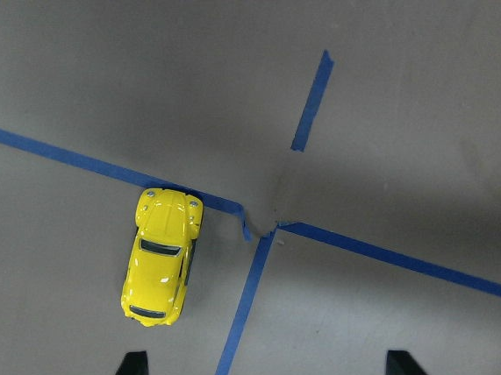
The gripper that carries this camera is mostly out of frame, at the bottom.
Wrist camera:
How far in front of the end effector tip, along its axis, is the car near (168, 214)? Approx. 5.3in.
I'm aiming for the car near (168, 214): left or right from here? That's left.
